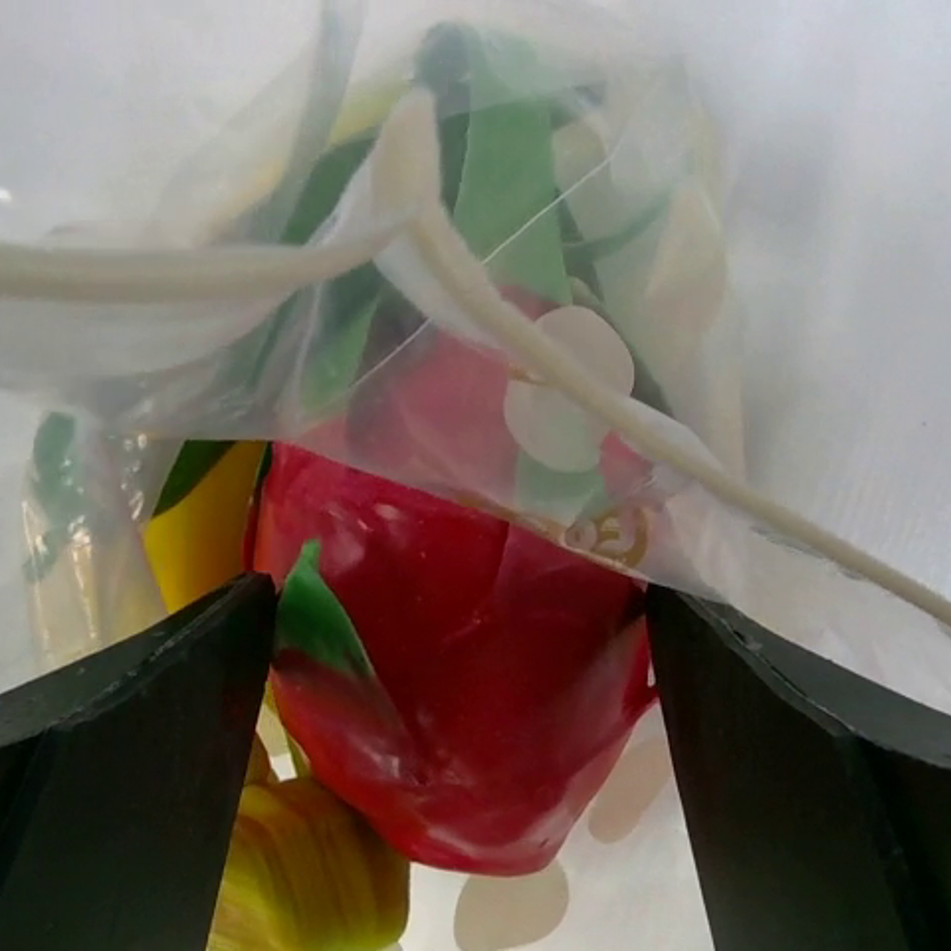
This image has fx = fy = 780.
(1) How far is the red fruit seen at (458, 692) from my fingertips?
A: 0.028 meters
B: 0.059 meters
Solution: A
